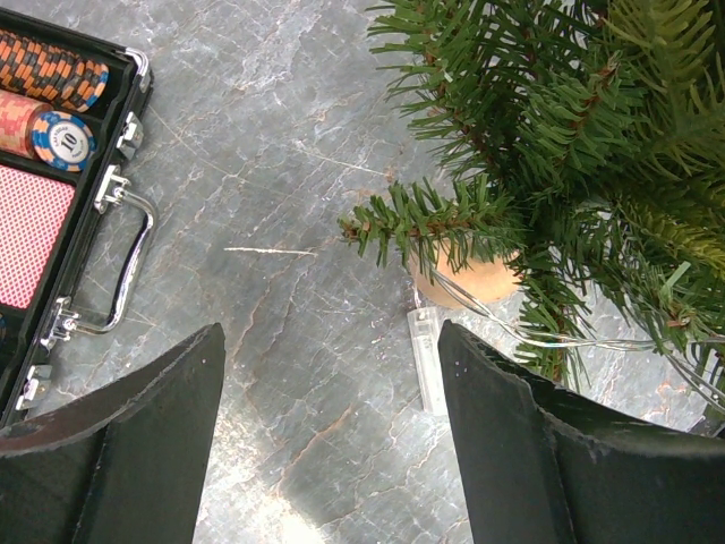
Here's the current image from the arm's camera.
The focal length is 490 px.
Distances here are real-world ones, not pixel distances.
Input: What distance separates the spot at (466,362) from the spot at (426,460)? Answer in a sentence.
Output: Measured point to point, the spot at (466,362) and the spot at (426,460) are 27.0 cm apart.
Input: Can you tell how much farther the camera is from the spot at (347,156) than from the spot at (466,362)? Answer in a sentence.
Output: The distance from the camera to the spot at (347,156) minus the distance to the spot at (466,362) comes out to 27.1 cm.
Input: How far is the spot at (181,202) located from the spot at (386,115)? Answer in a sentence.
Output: The straight-line distance between the spot at (181,202) and the spot at (386,115) is 17.9 cm.
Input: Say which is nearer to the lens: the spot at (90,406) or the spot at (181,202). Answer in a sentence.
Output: Of the spot at (181,202) and the spot at (90,406), the one nearer the lens is the spot at (90,406).
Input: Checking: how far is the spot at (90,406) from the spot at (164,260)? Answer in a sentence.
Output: The distance from the spot at (90,406) to the spot at (164,260) is 29.0 cm.
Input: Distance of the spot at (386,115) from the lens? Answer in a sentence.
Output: In this image, the depth of the spot at (386,115) is roughly 40.5 cm.
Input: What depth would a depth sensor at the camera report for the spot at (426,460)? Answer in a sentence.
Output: The spot at (426,460) is at a depth of 36.4 cm.
